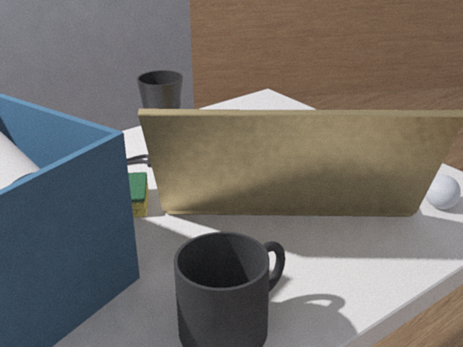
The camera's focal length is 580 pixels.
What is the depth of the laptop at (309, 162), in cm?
61.8
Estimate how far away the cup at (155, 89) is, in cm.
88.4
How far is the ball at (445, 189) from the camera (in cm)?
69.6
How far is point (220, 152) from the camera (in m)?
0.605
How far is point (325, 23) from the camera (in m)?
3.322
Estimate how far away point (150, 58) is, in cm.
124.6
